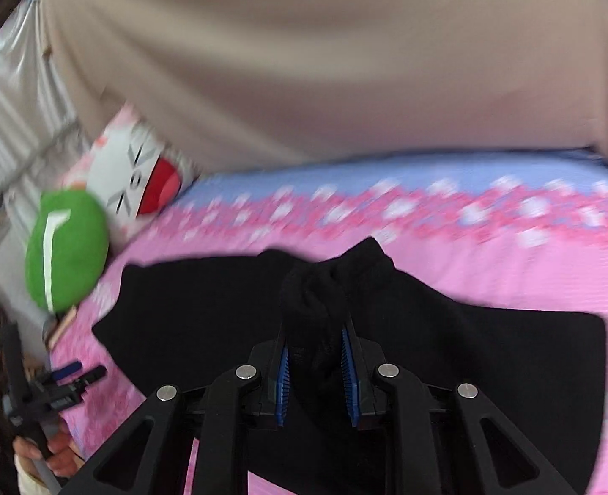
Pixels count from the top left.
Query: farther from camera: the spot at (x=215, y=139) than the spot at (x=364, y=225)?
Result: yep
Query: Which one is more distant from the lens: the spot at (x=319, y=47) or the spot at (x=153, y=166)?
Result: Farther: the spot at (x=153, y=166)
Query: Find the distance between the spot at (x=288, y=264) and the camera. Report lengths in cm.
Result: Approximately 28.6 cm.
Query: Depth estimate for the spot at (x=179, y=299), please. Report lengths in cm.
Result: 29.9 cm, roughly.
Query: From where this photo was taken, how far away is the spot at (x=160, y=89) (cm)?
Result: Depth: 42.5 cm.
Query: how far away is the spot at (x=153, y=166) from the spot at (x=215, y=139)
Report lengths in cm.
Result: 23.1 cm or so.
